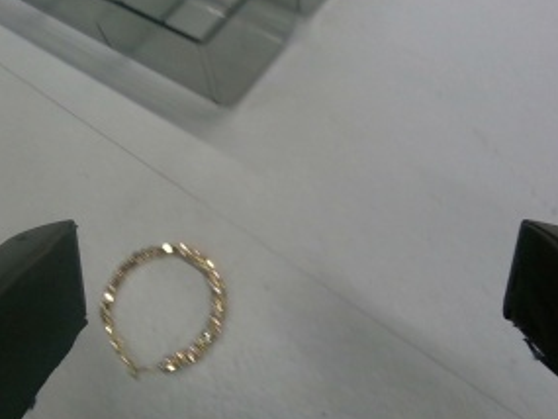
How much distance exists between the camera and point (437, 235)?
0.157 m

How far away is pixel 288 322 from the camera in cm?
14.6

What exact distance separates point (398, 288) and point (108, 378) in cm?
10.3

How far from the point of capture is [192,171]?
0.171 meters

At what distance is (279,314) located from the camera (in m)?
0.147

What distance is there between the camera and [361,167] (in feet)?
0.555

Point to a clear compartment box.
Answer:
(183, 12)

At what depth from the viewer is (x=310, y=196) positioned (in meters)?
0.165

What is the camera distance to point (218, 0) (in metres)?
0.207

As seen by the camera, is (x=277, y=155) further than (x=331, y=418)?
Yes

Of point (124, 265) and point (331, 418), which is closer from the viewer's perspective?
point (331, 418)

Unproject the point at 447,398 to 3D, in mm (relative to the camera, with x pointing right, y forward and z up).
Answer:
(52, 136, -59)

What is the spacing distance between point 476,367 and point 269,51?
0.487 ft

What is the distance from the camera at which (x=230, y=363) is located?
0.463 feet

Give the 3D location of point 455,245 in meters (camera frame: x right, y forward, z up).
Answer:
(0.063, 0.156, -0.013)

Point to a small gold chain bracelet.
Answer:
(165,306)

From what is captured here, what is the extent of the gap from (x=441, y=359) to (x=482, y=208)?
5.8 cm

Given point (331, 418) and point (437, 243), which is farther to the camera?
point (437, 243)

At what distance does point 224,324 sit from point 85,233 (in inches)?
2.59
